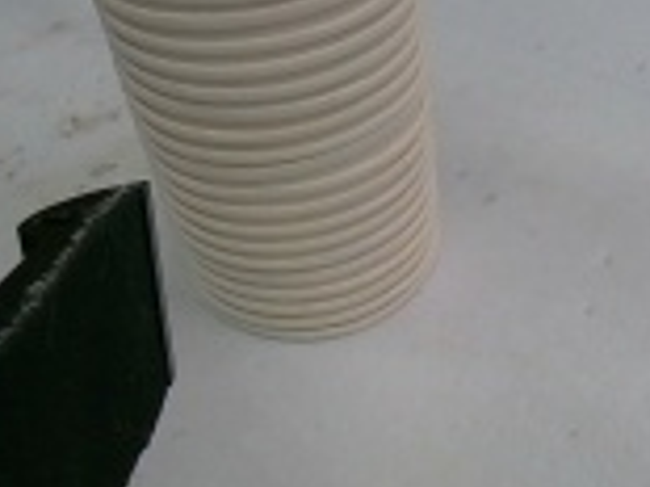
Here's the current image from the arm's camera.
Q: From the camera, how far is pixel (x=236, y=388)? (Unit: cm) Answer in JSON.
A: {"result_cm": 23.0}
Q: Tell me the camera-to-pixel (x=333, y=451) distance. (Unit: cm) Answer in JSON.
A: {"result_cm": 21.2}
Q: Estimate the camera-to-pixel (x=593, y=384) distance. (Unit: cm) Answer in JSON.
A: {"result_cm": 21.5}
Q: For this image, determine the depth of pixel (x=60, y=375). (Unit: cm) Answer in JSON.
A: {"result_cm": 8.6}
